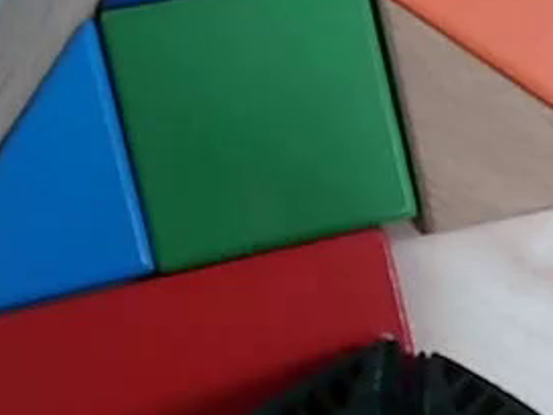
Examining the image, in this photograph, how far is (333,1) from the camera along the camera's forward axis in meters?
0.137

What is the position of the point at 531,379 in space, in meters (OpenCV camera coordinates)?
(0.040, 0.028, 0.141)

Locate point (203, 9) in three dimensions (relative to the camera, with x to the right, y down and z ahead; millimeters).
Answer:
(-10, -29, 137)

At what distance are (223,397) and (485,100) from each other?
59 millimetres

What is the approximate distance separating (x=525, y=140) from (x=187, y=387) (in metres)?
0.063

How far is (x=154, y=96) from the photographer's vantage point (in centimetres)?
13.7

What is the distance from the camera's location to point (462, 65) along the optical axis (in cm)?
13.6

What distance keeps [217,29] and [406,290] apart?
4.9cm

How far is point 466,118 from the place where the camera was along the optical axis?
0.136 m

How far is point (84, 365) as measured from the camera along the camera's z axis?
0.137 meters

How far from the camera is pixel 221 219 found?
5.37 inches

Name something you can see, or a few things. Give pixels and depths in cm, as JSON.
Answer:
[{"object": "red triangle", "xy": [154, 373], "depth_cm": 13.7}]

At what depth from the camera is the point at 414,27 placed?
13.7 centimetres

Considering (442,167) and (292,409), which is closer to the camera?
(292,409)

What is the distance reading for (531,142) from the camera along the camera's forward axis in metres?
0.136

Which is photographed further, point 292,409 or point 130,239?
point 130,239

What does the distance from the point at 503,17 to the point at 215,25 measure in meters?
0.043
